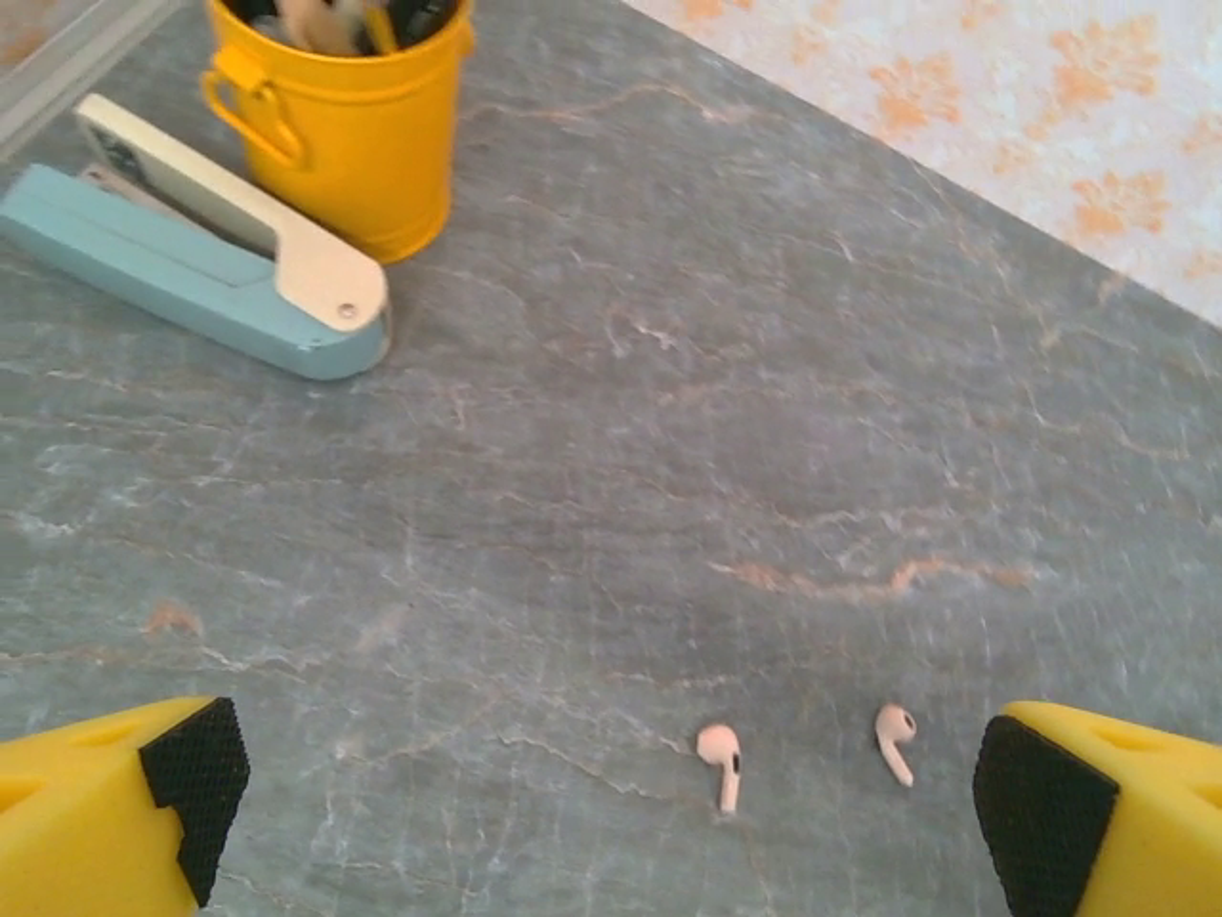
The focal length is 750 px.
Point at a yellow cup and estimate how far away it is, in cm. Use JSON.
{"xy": [352, 113], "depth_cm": 26.8}
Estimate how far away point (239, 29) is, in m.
0.245
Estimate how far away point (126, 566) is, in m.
0.280
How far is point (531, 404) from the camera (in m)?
0.347
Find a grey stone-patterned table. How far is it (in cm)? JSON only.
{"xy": [764, 384], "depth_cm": 38.4}
